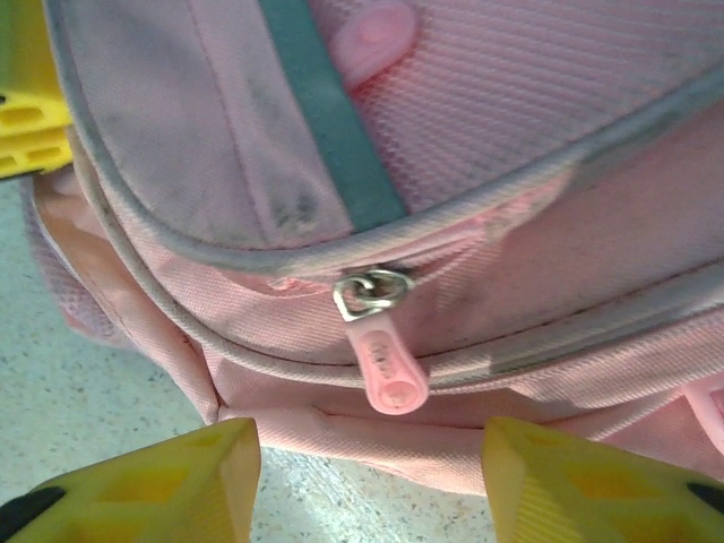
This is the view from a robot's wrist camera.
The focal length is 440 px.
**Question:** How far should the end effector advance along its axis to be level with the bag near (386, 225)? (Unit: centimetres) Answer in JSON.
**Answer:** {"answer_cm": 0.5}

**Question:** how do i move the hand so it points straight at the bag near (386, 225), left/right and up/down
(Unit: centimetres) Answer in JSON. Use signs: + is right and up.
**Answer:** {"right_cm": 0.3, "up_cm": 4.6}

